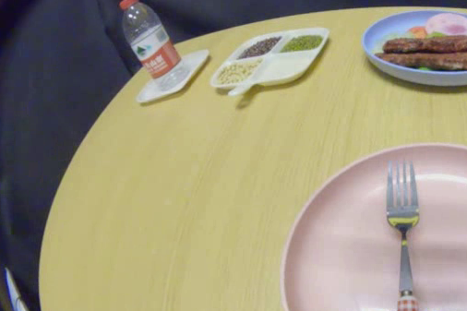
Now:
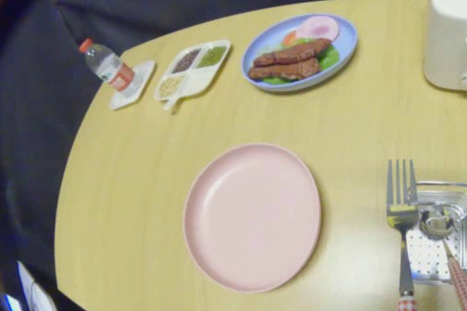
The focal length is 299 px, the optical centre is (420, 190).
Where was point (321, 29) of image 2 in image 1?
[456, 28]
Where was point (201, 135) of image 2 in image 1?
[298, 133]
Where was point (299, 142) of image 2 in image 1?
out of view
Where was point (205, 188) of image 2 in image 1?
[325, 217]
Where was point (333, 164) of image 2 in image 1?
out of view
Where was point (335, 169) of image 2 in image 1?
out of view
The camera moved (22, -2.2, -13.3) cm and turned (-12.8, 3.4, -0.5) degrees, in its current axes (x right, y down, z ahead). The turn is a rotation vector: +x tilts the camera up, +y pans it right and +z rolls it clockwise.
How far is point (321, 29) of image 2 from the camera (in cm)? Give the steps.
Match in image 1: (456, 28)
Lens distortion: too large to triangulate
Depth ≈ 44.8 cm
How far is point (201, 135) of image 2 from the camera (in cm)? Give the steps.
Match in image 1: (298, 133)
Lens distortion: too large to triangulate
Depth ≈ 38.0 cm
